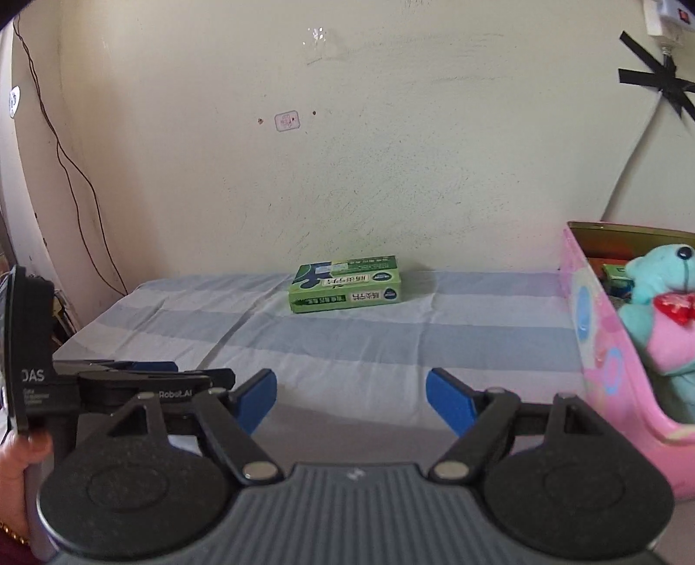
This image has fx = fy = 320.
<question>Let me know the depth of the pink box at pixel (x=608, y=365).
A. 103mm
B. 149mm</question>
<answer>B. 149mm</answer>
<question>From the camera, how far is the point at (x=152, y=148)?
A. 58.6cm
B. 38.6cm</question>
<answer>B. 38.6cm</answer>
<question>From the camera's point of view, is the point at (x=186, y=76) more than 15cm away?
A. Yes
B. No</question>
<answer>A. Yes</answer>
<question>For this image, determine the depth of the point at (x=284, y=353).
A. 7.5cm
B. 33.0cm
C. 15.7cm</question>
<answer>B. 33.0cm</answer>
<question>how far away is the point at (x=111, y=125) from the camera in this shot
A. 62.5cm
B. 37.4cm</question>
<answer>B. 37.4cm</answer>
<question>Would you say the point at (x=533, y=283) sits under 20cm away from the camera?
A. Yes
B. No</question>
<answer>B. No</answer>
